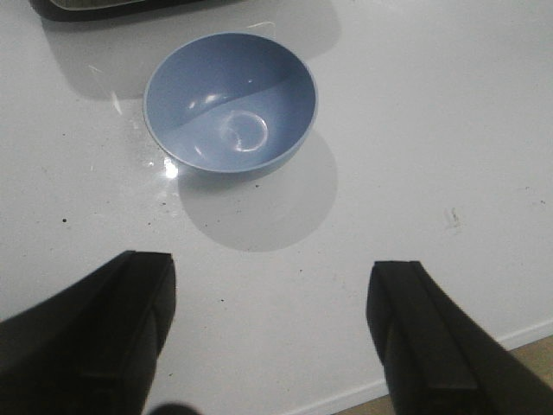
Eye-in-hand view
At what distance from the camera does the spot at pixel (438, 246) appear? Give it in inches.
13.1 in

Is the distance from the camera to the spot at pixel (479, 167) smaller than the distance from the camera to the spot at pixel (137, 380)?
No

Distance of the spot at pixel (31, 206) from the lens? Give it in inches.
13.7 in

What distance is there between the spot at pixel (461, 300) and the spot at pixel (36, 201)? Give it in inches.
13.5 in

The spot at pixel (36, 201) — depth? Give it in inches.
13.8 in

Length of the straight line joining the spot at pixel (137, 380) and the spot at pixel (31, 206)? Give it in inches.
12.5 in

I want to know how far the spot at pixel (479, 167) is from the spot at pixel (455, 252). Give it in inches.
3.2 in

